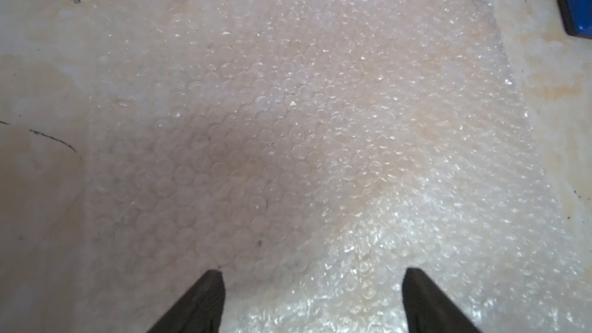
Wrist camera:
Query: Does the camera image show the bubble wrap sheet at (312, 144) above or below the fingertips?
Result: Above.
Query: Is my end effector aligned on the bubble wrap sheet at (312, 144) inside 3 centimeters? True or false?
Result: True.
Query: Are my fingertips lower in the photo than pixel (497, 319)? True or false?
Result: False.
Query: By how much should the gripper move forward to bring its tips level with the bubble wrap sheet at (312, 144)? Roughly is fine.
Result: 8 centimeters.
